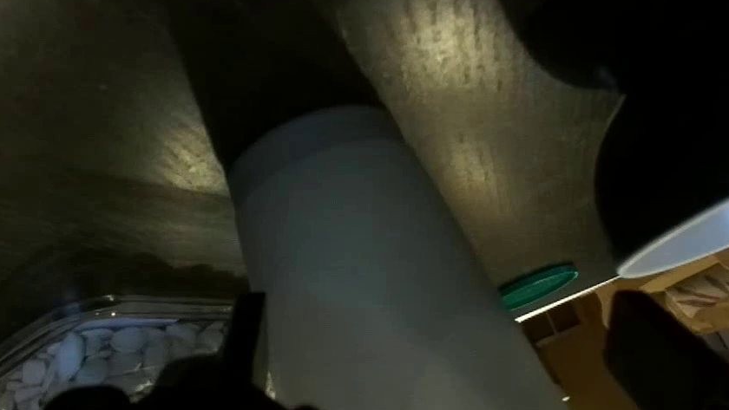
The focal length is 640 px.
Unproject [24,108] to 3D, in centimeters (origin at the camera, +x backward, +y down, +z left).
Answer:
(-14.1, -2.2, 7.7)

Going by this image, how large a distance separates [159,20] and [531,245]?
33.9 centimetres

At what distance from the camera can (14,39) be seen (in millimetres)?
124

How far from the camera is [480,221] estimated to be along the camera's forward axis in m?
0.338

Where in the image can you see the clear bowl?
(22, 359)

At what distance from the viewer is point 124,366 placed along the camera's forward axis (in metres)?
0.260

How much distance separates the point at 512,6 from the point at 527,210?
0.189 meters

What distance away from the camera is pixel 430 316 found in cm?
15.1

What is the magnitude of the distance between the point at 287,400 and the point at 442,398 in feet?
0.132

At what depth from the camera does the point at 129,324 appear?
0.885 ft

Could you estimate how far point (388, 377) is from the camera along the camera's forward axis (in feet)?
0.468

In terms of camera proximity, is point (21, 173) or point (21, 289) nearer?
point (21, 173)

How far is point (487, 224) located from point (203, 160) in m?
0.200

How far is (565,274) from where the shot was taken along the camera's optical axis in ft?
1.751

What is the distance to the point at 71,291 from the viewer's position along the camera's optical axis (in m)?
0.232

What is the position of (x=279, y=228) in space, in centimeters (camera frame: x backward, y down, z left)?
(-17.1, 0.6, 2.3)

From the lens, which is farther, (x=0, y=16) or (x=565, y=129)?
(x=565, y=129)

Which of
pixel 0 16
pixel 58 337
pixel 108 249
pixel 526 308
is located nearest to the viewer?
pixel 0 16
